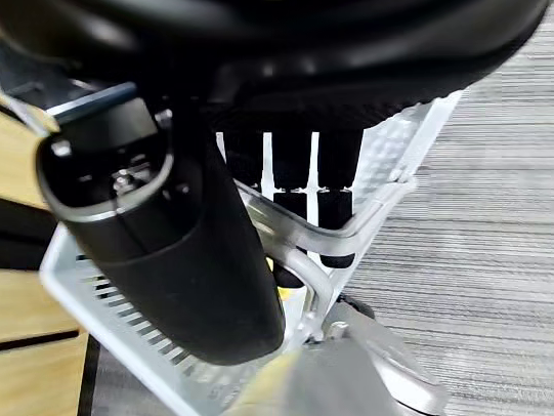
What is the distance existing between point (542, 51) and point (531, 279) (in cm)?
43.3

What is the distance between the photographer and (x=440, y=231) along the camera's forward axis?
22.46 inches

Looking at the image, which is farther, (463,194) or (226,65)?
(463,194)

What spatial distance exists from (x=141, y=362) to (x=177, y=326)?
24.8cm

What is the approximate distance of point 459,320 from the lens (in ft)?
1.732

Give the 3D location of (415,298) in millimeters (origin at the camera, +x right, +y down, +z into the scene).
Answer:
(249, 164, 550)

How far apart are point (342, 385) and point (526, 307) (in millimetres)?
540

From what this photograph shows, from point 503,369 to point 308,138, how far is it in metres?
0.607

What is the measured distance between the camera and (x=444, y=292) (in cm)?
54.3

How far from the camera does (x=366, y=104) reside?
63 mm

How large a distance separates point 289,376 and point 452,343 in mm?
513

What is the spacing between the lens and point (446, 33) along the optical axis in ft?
0.159

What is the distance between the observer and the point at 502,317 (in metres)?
0.517

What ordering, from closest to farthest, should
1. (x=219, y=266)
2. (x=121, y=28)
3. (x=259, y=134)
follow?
(x=121, y=28) < (x=219, y=266) < (x=259, y=134)

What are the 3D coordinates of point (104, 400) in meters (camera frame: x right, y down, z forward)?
(-0.362, 0.404, 0.616)

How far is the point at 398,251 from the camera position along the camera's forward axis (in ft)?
1.890

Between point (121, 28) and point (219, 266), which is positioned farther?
point (219, 266)

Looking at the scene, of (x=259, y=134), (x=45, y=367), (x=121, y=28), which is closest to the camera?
(x=121, y=28)

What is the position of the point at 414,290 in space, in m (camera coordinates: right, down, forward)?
(0.248, 0.150, 0.554)

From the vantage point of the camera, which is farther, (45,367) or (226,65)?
(45,367)

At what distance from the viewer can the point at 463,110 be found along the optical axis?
61.8 cm

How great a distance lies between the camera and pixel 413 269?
563mm

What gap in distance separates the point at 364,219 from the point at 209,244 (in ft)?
0.244
